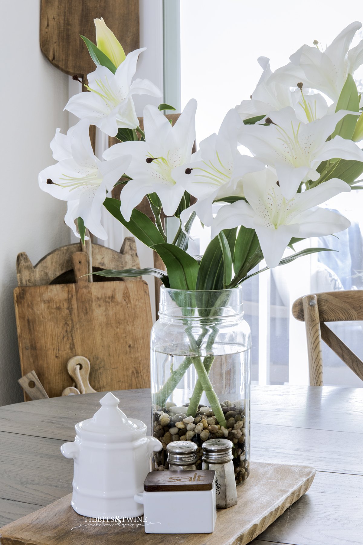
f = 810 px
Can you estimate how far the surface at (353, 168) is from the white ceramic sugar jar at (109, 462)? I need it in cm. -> about 50 cm
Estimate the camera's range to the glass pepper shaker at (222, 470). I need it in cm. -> about 109 cm
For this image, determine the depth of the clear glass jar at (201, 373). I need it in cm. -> about 113 cm
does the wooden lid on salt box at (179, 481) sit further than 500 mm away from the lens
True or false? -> true
